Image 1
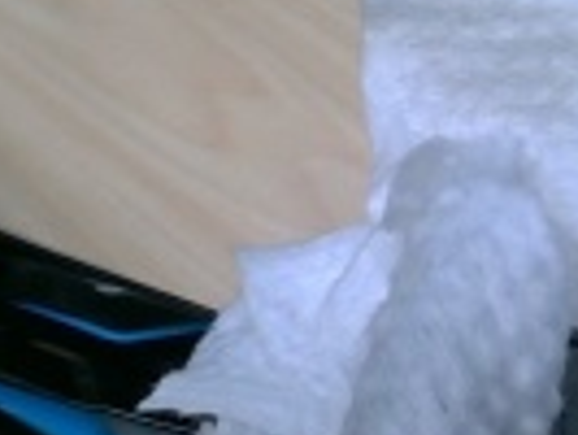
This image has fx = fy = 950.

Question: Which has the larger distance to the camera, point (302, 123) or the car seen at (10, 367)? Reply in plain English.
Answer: Point (302, 123) is more distant.

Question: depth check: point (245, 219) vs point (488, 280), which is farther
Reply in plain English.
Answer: That would be point (245, 219).

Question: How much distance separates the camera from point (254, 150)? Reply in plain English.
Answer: The camera is 24.9 centimeters from point (254, 150).

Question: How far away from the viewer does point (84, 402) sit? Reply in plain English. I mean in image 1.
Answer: 14.5 centimeters from the camera.

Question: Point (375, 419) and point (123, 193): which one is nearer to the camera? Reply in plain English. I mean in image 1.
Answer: Point (375, 419).

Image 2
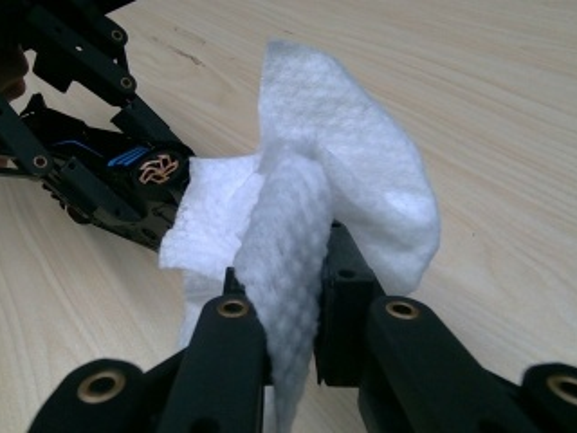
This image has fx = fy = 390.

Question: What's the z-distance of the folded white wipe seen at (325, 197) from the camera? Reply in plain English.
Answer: Around 8.9 centimeters.

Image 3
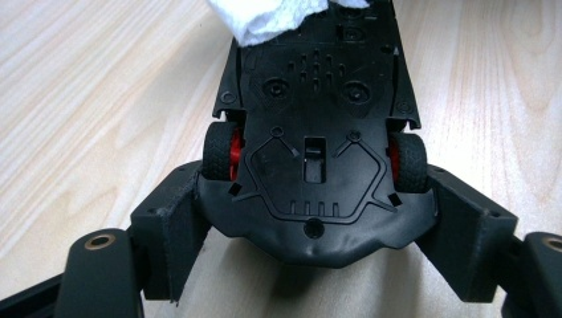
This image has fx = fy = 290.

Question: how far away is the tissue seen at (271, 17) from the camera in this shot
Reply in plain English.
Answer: 9.2 centimeters or so.

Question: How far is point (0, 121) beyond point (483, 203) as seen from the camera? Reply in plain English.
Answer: Roughly 9.5 centimeters farther from the camera.

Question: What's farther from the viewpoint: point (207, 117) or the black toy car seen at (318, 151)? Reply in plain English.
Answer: That's point (207, 117).

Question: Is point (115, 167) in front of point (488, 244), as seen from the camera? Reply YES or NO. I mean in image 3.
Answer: NO.

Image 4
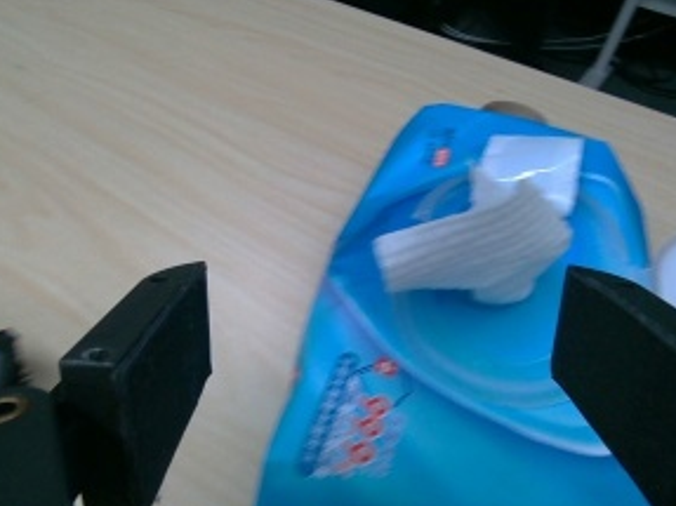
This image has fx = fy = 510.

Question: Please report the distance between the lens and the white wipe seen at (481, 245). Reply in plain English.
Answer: Somewhere near 15.5 centimeters.

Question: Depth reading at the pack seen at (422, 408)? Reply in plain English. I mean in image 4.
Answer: I'd estimate 15.1 centimeters.

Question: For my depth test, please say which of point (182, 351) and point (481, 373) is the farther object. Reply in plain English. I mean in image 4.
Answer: It's point (481, 373).

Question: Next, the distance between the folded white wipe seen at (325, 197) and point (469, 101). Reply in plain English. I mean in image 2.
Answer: They're about 21.0 centimeters apart.

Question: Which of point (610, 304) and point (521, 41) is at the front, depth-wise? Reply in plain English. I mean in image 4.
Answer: I'd say point (610, 304).

